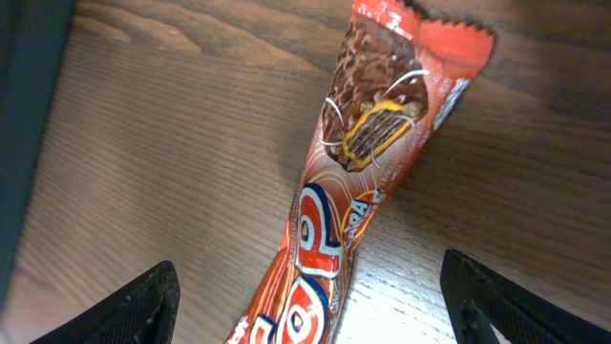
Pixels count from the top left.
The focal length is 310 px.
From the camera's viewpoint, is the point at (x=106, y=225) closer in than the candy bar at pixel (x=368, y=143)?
no
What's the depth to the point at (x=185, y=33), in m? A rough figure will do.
~0.18 meters
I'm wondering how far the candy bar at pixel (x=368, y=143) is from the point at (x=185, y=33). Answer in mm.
~132 millimeters
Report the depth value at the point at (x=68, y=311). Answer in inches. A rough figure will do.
~8 inches
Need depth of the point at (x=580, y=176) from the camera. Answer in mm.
~103 millimeters
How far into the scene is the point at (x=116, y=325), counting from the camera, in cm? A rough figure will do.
~7 centimeters
